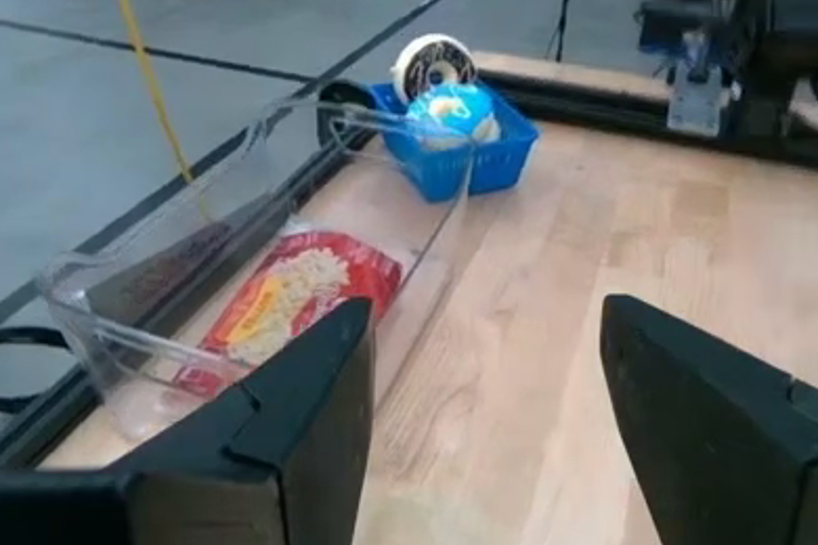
left or right the red food packet near 321,269: left
